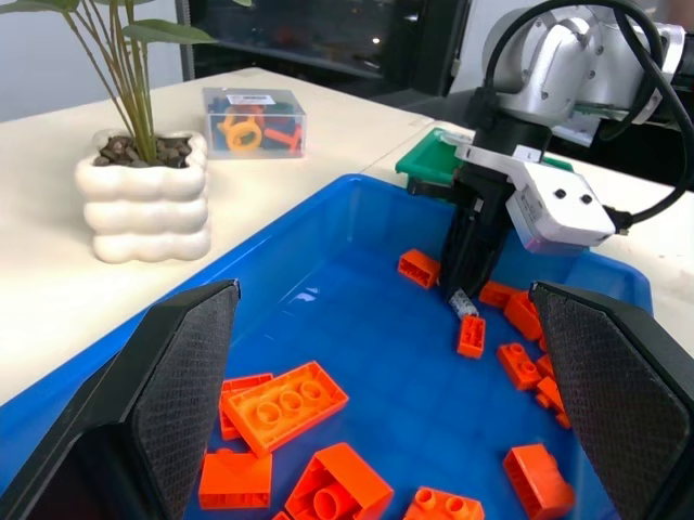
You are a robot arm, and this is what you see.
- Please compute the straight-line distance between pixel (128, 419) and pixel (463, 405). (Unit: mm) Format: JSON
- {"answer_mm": 224}
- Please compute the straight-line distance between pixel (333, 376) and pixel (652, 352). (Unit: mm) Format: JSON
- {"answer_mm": 206}
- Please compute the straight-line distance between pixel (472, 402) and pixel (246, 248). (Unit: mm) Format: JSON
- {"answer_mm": 161}
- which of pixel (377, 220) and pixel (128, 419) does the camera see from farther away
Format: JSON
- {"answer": "pixel (377, 220)"}
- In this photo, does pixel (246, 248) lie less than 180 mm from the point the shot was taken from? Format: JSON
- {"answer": false}
